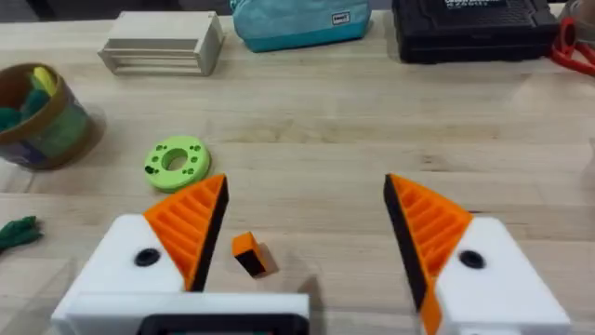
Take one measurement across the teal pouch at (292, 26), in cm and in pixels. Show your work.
Physical size: about 22.9 cm
Edge pixels: (235, 26), (366, 26)
Apparent size = 366 - 235 = 131 px
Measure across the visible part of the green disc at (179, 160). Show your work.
Physical size: about 9.0 cm
Edge pixels: (146, 176), (207, 148)
Apparent size = sqrt((207 - 146)^2 + (176 - 148)^2) = 67 px
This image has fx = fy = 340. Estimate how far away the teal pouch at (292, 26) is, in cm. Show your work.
Depth = focal length * physical size / apparent size = 340 * 22.9 / 131 = 59.4 cm
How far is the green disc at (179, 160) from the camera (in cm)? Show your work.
Depth = focal length * physical size / apparent size = 340 * 9.0 / 67 = 45.7 cm
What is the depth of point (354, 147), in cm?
49.0
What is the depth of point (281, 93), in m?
0.56
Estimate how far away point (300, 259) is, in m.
0.41
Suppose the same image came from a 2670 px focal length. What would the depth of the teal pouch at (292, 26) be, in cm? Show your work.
Depth = focal length * physical size / apparent size = 2670 * 22.9 / 131 = 466.7 cm
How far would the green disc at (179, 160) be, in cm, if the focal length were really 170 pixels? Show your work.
Depth = focal length * physical size / apparent size = 170 * 9.0 / 67 = 22.8 cm
